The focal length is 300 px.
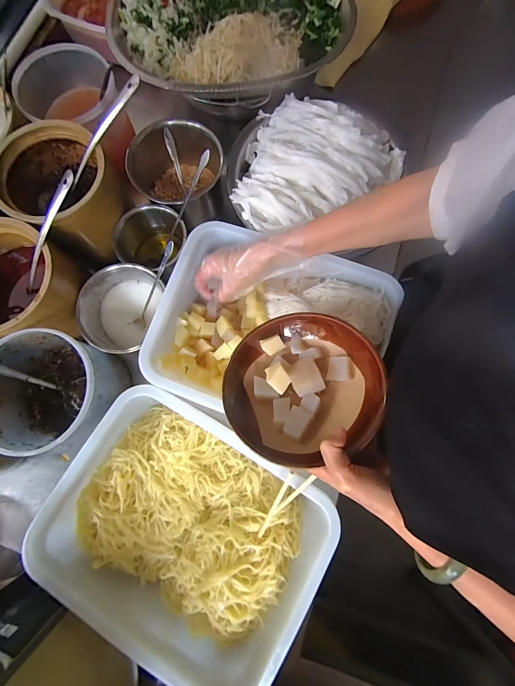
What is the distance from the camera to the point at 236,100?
1.582 ft

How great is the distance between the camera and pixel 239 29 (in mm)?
431

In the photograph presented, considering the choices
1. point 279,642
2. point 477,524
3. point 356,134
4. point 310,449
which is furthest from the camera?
point 356,134

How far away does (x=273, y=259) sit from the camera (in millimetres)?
406

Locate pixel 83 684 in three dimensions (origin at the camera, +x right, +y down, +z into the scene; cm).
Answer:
(-22.8, 44.5, 41.9)

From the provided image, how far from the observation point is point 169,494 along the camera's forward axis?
1.385 ft

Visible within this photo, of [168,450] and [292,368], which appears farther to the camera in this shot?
[168,450]

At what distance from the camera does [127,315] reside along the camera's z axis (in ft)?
1.67

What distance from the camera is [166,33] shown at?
457 millimetres

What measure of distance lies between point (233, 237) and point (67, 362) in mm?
327

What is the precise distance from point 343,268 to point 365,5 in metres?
0.70

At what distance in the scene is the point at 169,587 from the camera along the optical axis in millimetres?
455

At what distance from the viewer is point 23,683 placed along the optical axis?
357 mm

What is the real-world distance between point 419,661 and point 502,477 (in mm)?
804

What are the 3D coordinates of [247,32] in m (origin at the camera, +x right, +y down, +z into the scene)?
(-0.015, -0.468, 0.428)

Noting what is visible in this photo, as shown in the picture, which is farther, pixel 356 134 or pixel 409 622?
pixel 409 622

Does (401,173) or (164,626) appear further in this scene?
(401,173)

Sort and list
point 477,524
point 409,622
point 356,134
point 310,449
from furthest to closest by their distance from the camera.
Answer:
point 409,622 > point 356,134 > point 310,449 > point 477,524

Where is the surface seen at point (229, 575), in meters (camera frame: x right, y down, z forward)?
(-0.036, 0.294, 0.404)

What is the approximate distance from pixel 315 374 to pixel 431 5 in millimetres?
1055

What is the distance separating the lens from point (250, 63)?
0.44 metres

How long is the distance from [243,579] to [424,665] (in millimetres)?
575

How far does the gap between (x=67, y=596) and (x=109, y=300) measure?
39.5 centimetres
